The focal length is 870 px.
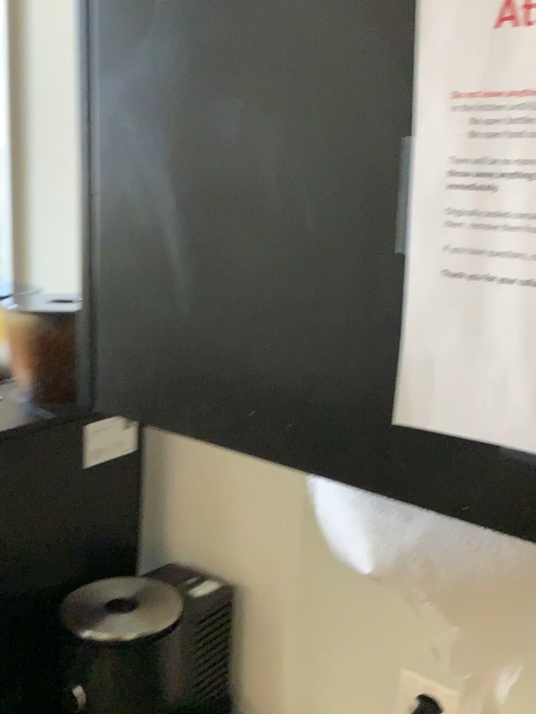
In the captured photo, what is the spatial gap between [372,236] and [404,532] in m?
0.34

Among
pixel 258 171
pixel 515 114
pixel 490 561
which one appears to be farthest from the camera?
pixel 490 561

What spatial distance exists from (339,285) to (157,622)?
0.60 metres

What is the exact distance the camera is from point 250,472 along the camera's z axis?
3.74 ft

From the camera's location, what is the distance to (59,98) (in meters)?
1.28

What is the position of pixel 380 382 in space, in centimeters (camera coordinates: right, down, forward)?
(8, 2, 59)

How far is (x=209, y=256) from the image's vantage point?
68 centimetres

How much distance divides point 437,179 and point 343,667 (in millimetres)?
773

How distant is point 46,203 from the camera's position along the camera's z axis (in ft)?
4.34

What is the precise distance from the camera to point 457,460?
0.56 metres

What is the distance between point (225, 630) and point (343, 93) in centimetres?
80

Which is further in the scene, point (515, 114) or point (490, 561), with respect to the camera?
point (490, 561)

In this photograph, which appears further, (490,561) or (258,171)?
(490,561)

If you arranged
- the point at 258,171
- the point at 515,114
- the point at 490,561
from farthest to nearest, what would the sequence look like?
the point at 490,561, the point at 258,171, the point at 515,114

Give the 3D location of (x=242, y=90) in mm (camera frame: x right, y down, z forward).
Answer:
(-19, -193, 618)

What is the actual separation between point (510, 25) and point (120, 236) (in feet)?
1.20

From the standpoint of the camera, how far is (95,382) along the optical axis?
75 cm

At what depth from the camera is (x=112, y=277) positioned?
0.73 meters

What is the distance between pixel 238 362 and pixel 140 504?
631 millimetres

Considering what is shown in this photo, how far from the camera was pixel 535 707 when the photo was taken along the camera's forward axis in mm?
935

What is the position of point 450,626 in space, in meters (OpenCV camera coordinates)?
(0.18, 0.27, 0.89)

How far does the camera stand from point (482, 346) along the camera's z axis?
53 cm
